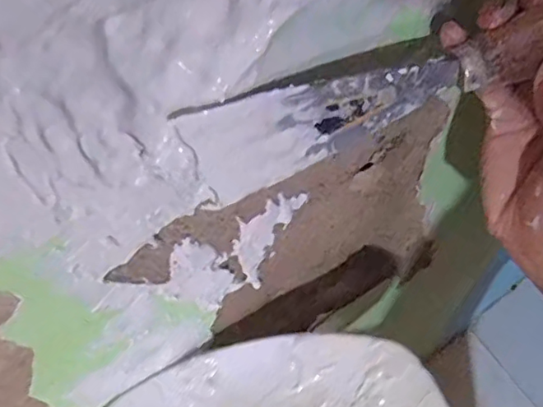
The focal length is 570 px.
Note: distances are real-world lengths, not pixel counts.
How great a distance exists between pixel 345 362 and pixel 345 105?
192 mm

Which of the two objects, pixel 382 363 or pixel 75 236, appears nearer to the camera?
pixel 75 236

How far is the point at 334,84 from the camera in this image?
218 mm

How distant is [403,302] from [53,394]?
113.1 centimetres

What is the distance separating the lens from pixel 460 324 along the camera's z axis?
1.339 m

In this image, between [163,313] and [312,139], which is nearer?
[312,139]

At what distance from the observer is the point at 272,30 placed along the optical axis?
205mm

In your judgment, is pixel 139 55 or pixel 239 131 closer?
pixel 139 55

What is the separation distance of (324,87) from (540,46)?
0.284 ft

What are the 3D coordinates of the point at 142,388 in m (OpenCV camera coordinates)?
(-0.080, 0.118, 0.369)

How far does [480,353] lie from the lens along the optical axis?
52.45 inches

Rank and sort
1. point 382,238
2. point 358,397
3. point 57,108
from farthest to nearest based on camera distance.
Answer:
point 382,238 > point 358,397 > point 57,108

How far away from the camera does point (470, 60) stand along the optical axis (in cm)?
22.4

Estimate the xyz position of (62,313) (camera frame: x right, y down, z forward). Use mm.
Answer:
(-89, 49, 262)

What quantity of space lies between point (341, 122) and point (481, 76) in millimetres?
60

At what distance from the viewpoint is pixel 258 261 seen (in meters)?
0.338

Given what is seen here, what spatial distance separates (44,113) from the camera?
18.0 cm

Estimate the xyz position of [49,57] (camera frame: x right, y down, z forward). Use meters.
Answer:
(-0.059, -0.039, 0.172)

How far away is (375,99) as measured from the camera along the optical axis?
23.1 cm

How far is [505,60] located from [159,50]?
13.0 cm

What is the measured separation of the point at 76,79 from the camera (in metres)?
0.182

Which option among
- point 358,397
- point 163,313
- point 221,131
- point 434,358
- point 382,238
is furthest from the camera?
point 434,358
